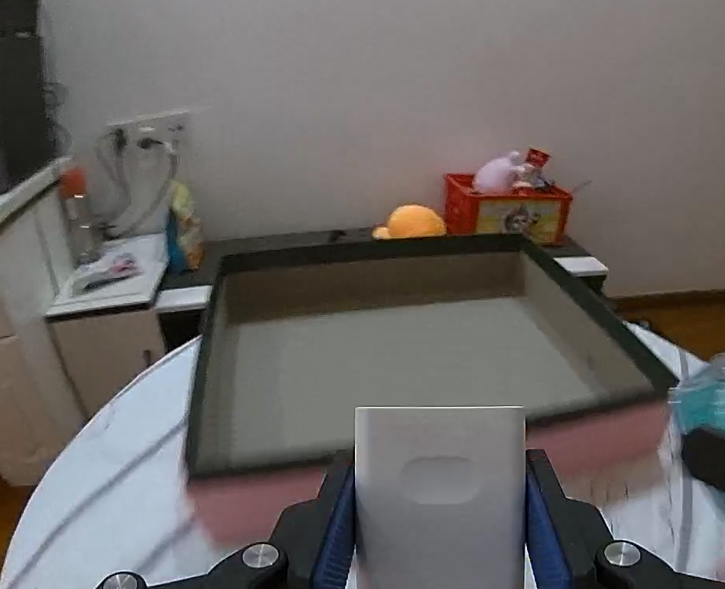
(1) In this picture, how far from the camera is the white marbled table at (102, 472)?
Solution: 25.9 cm
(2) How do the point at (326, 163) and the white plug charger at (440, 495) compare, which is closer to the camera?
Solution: The white plug charger at (440, 495)
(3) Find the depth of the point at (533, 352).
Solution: 35.9 cm
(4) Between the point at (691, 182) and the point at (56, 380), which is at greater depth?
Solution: The point at (691, 182)
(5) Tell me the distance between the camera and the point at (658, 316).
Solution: 172.4 cm
